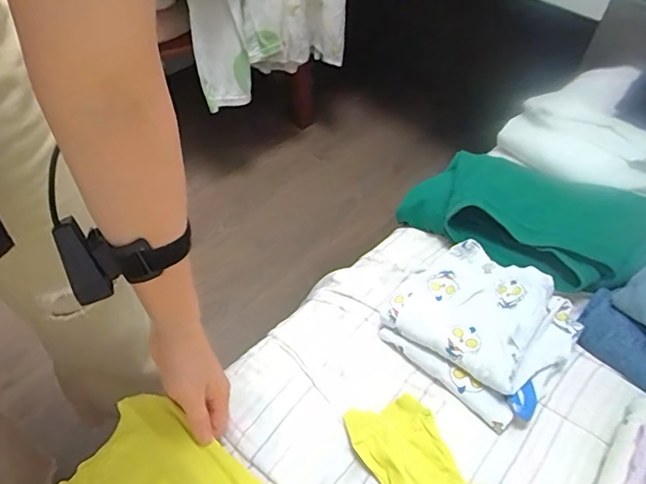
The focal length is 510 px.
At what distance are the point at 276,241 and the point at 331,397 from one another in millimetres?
851

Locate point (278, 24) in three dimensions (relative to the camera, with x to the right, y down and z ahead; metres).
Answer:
(-0.106, -0.518, 1.207)

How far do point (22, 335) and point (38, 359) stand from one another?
61mm

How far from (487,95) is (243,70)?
0.641 meters

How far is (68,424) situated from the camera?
3.386 feet

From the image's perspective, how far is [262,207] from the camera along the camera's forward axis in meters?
1.436

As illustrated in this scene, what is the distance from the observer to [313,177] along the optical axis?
1.560m

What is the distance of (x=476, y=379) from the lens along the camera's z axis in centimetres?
51.5

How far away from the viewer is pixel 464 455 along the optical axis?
507 mm

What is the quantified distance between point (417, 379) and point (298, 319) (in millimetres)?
151

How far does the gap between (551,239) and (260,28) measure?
842 millimetres

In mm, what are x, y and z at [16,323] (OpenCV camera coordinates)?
(-662, 176, 1066)

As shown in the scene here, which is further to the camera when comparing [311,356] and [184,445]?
[311,356]

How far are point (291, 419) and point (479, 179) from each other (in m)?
0.408

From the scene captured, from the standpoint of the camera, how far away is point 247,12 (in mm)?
1125

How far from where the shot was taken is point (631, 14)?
989mm

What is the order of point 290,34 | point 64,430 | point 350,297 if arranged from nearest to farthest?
point 350,297 < point 64,430 < point 290,34

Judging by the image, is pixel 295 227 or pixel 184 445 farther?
pixel 295 227

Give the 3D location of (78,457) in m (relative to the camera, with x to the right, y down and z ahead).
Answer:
(-0.499, 0.440, 1.010)

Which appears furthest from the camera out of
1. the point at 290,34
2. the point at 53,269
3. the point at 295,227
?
the point at 295,227

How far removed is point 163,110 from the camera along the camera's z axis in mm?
339

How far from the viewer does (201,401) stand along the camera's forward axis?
450mm
